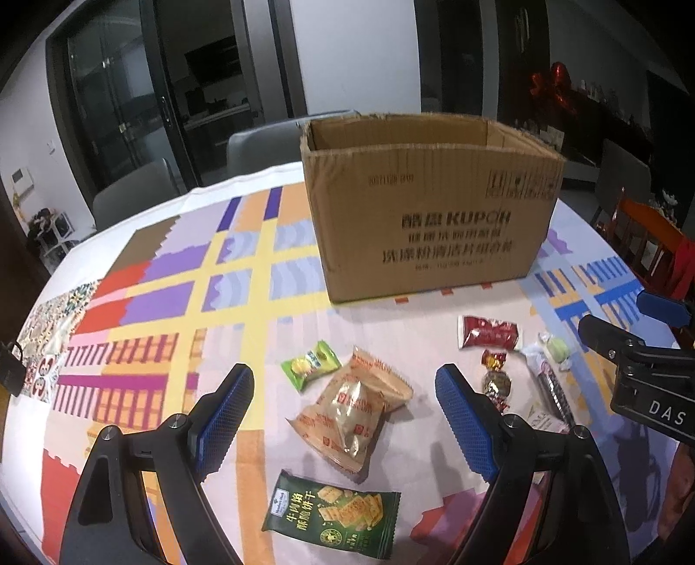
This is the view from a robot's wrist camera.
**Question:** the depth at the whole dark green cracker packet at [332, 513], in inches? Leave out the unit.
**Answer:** 5.2

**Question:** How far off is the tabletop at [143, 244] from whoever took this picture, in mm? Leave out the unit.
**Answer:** 440

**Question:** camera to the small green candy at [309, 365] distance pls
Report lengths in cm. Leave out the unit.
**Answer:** 21.1

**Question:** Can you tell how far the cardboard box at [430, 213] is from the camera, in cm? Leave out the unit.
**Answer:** 19.4

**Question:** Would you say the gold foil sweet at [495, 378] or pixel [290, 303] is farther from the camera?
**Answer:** pixel [290, 303]

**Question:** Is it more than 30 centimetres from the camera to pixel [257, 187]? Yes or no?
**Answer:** Yes.

